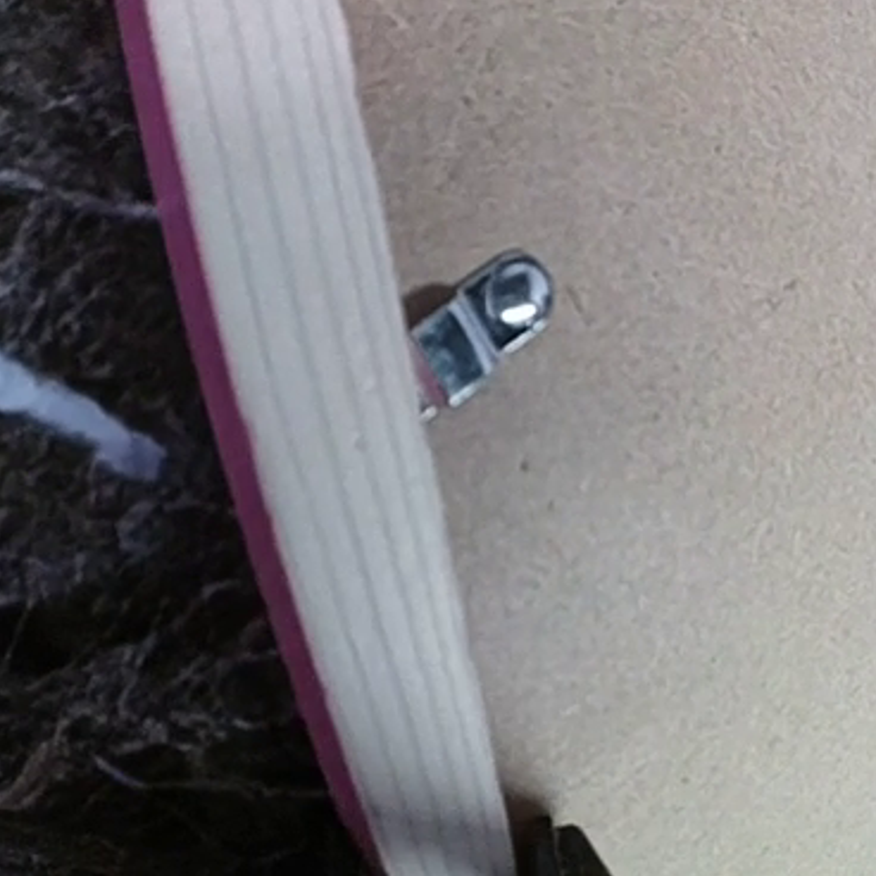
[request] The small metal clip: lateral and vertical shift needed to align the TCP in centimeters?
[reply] right 0.4 cm, then up 6.6 cm
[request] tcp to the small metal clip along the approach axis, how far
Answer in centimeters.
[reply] approx. 1.3 cm
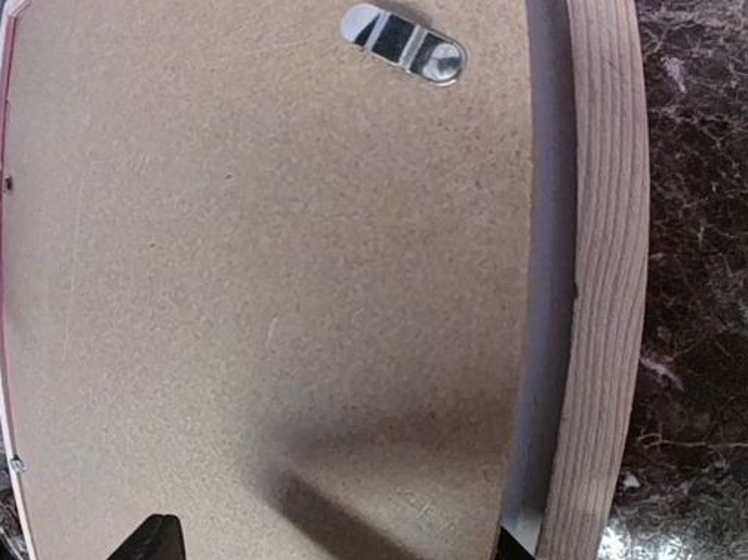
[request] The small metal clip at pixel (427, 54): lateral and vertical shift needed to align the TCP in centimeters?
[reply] right 2.4 cm, then up 8.9 cm
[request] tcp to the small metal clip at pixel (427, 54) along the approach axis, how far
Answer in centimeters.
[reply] approx. 5.2 cm
